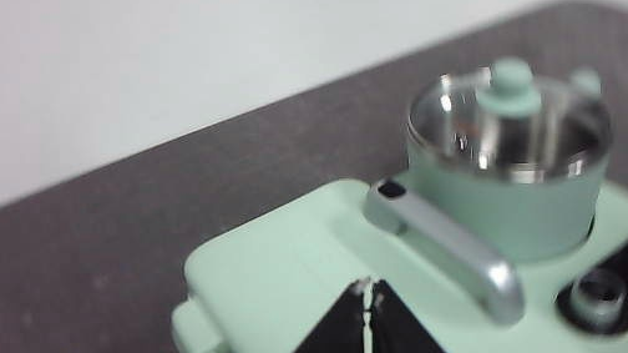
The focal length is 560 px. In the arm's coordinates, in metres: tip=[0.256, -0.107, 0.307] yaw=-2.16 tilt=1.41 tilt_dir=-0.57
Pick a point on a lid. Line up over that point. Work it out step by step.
Lid: at (506, 122)
Where the gripper would land: below the picture
Offset right in the picture ≈ 0.094 m
Offset up in the picture ≈ 0.305 m
Picture right, in the arm's axes = (cos(yaw), sin(yaw)) = (cos(-2.16), sin(-2.16)) = (-0.556, -0.831)
Picture up, in the arm's axes = (-sin(yaw), cos(yaw)) = (0.831, -0.556)
Move = offset right × picture right + offset up × picture up = 0.094 × (-0.556, -0.831) + 0.305 × (0.831, -0.556) = (0.201, -0.248) m
New position = tip + move = (0.256, -0.107) + (0.201, -0.248) = (0.457, -0.355) m
Distance to move = √(0.201² + (-0.248)²) = 0.319 m
Lined up before moving (within 0.02 m)? 0.319 ≥ 0.02, so no
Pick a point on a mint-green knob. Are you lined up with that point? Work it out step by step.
Mint-green knob: at (512, 95)
Where the gripper would land: below the picture
Offset right in the picture ≈ 0.100 m
Offset up in the picture ≈ 0.309 m
Picture right, in the arm's axes = (cos(yaw), sin(yaw)) = (cos(-2.16), sin(-2.16)) = (-0.556, -0.831)
Picture up, in the arm's axes = (-sin(yaw), cos(yaw)) = (0.831, -0.556)
Move = offset right × picture right + offset up × picture up = 0.100 × (-0.556, -0.831) + 0.309 × (0.831, -0.556) = (0.201, -0.255) m
New position = tip + move = (0.256, -0.107) + (0.201, -0.255) = (0.457, -0.362) m
Distance to move = √(0.201² + (-0.255)²) = 0.325 m
Lined up (within 0.02 m)? 0.325 ≥ 0.02, so no
